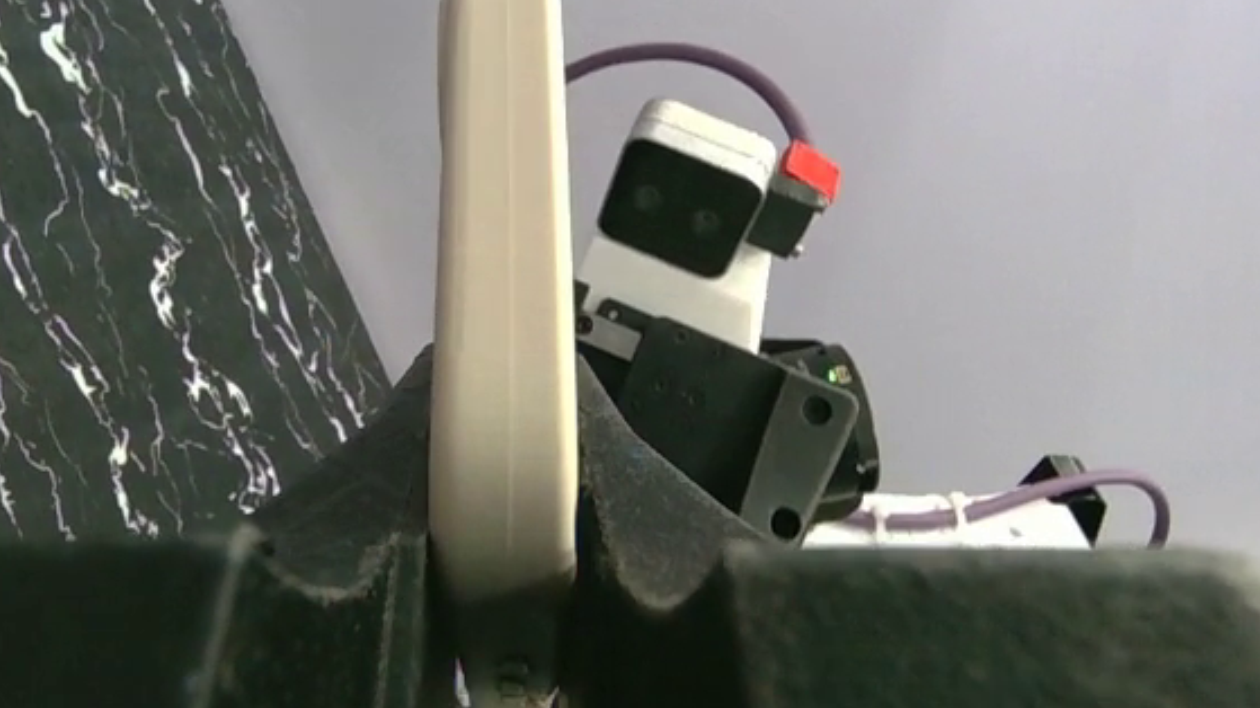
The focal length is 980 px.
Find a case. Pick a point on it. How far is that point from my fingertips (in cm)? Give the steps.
Where the fingertips would meet: at (505, 369), depth ≈ 14.9 cm
Case: at (503, 267), depth ≈ 9.0 cm
Ahead = object depth - fingertip depth = 9.0 - 14.9 = -5.9 cm
Right of the fingertips ≈ 0.1 cm
Down from the fingertips ≈ -1.6 cm
Straight-line distance = sqrt(ahead^2 + right^2 + down^2) = sqrt((-5.9)^2 + 0.1^2 + (-1.6)^2) = 6.1 cm
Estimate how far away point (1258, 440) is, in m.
0.711
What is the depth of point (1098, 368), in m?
0.724
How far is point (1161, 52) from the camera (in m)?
0.686
